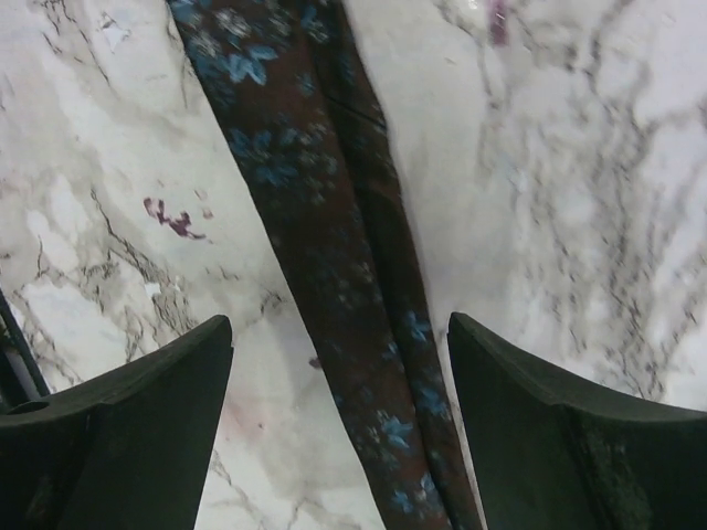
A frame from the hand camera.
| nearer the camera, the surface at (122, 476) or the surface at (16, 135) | surface at (122, 476) |
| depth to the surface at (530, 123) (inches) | 5.3 |
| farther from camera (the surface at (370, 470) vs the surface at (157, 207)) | surface at (370, 470) |
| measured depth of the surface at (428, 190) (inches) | 5.8 |
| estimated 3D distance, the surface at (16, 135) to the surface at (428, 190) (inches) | 6.0 |
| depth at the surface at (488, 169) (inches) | 5.6 |
